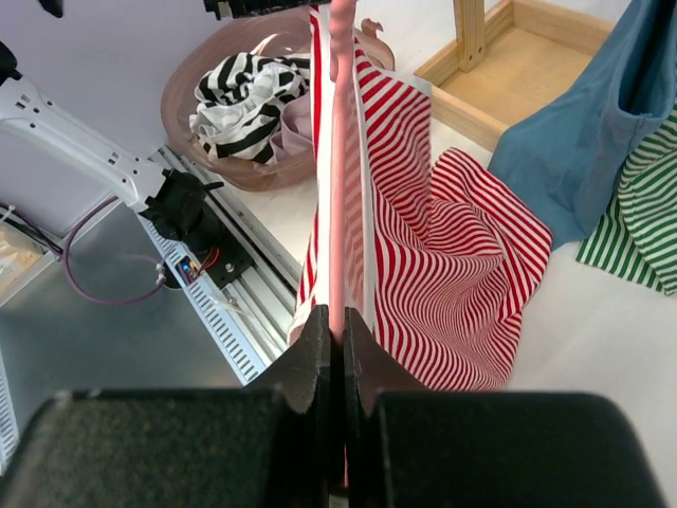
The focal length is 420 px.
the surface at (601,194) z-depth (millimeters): 426
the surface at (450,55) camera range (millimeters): 660
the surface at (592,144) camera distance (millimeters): 463
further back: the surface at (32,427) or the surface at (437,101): surface at (437,101)
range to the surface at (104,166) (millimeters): 521
